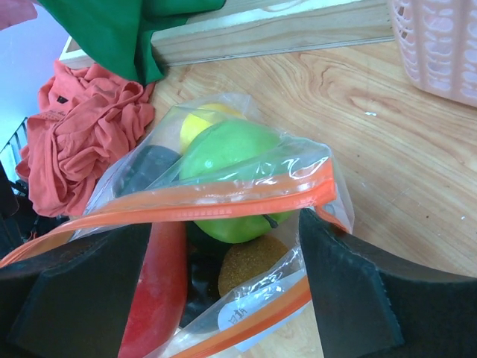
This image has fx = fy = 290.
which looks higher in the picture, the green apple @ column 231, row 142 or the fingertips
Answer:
The green apple @ column 231, row 142
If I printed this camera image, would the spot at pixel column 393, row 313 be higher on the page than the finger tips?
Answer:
No
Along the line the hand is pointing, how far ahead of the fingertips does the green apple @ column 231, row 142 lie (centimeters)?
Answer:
Roughly 5.5 centimeters
